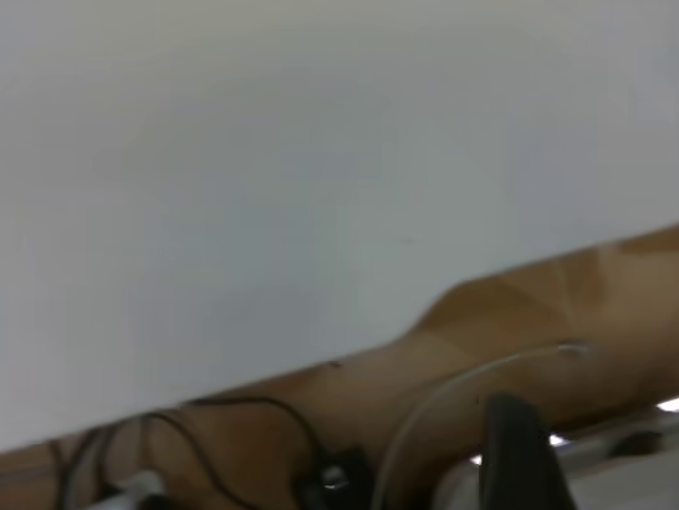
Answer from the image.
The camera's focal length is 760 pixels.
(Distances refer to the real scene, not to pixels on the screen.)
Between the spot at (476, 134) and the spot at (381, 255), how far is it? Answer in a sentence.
My estimate is 3 inches.
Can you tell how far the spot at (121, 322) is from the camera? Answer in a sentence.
That's 16 inches.
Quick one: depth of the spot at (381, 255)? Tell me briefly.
Roughly 16 inches.
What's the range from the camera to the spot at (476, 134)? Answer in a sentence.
The spot at (476, 134) sits about 17 inches away.
